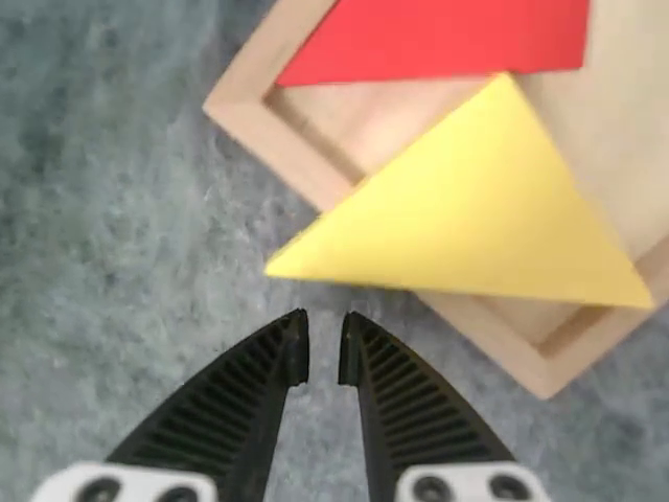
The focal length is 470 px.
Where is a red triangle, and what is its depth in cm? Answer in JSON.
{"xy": [439, 37], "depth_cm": 10.4}
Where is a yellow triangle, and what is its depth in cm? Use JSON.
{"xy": [470, 208], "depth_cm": 10.9}
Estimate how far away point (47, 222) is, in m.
0.125
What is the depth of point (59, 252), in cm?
12.8
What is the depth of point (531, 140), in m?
0.105
